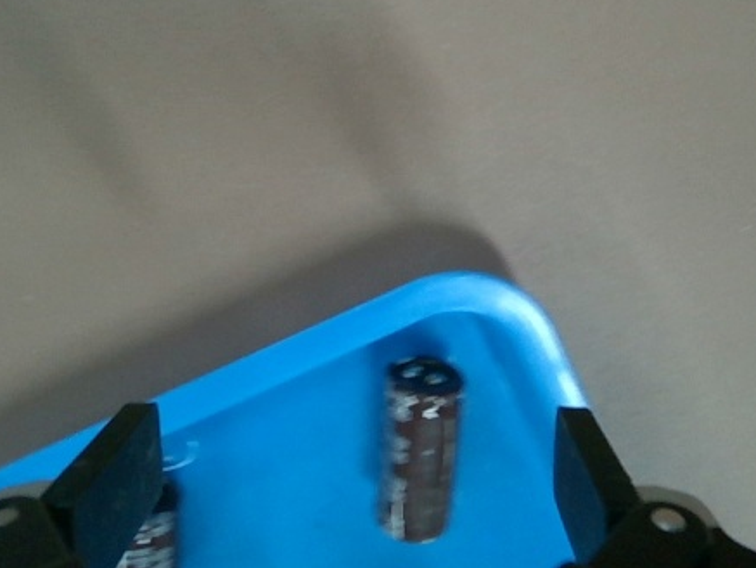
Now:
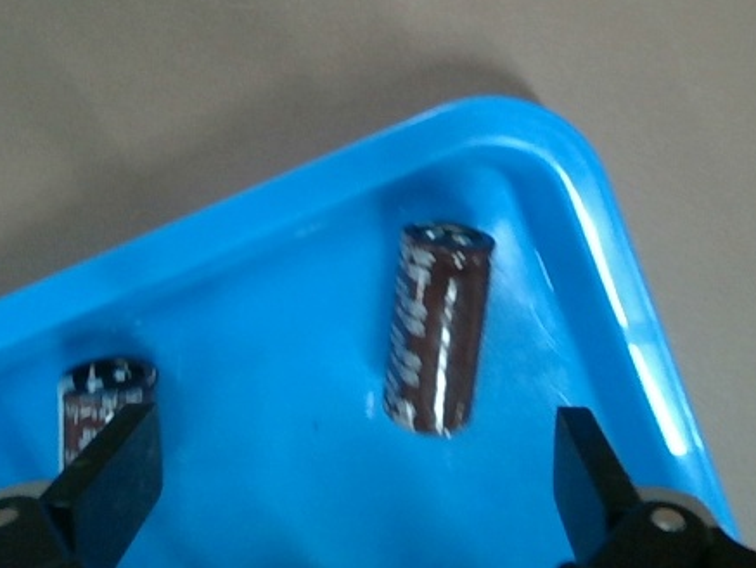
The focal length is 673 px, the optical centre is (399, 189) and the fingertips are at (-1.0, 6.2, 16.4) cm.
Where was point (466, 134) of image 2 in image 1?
[442, 301]
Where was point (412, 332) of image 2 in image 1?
[396, 460]
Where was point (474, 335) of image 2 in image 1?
[451, 460]
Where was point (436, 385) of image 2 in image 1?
[419, 502]
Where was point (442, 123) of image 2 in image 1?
[421, 292]
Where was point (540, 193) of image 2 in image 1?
[507, 340]
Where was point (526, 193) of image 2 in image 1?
[495, 340]
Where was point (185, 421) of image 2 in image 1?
[208, 526]
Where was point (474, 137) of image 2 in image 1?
[449, 304]
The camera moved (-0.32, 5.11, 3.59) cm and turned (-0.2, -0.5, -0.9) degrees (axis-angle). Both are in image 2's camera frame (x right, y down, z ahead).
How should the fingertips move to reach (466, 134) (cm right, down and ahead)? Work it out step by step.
Same point in image 1: (442, 301)
Lens distortion: small
Without the rotation = (442, 301) rotated by (0.2, 0.5, 0.9) degrees = (446, 299)
Parallax in y = 299 - 134 = 165 px
Pixels from centre = 299 - 189 = 110 px
Depth = (focal length · move down - pixels from centre · move ahead) / parallax = (673 · 5.11 - 110 · 3.59) / 165 = (3439.03 - 394.9) / 165 = 3044.13 / 165 = 18.4 cm
Right of the camera = (x - centre x) · depth / focal length = (466 - 399) · 18.4 / 673 = 1.8 cm
Down from the camera = (y - centre y) · depth / focal length = (134 - 189) · 18.4 / 673 = -1.5 cm
From the fingertips = (right, down, depth) - fingertips = (1.8, -1.5, 18.4) - (-1.0, 6.2, 16.4) = (2.8, -7.7, 2.0) cm
Between the fingers? no
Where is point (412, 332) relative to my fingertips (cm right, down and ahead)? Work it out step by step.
Same point in image 1: (396, 460)
Lens distortion: small
Without the rotation = (396, 460) rotated by (0.2, 0.5, 0.9) degrees = (398, 457)
Parallax in y = 457 - 332 = 125 px
Pixels from centre = 457 - 189 = 268 px
Depth = (focal length · move down - pixels from centre · move ahead) / parallax = (673 · 5.11 - 268 · 3.59) / 125 = (3439.03 - 962.12) / 125 = 2476.91 / 125 = 19.8 cm
Right of the camera = (x - centre x) · depth / focal length = (412 - 399) · 19.8 / 673 = 0.4 cm
Down from the camera = (y - centre y) · depth / focal length = (332 - 189) · 19.8 / 673 = 4.2 cm
From the fingertips = (right, down, depth) - fingertips = (0.4, 4.2, 19.8) - (-1.0, 6.2, 16.4) = (1.4, -2.0, 3.4) cm
Between the fingers? no
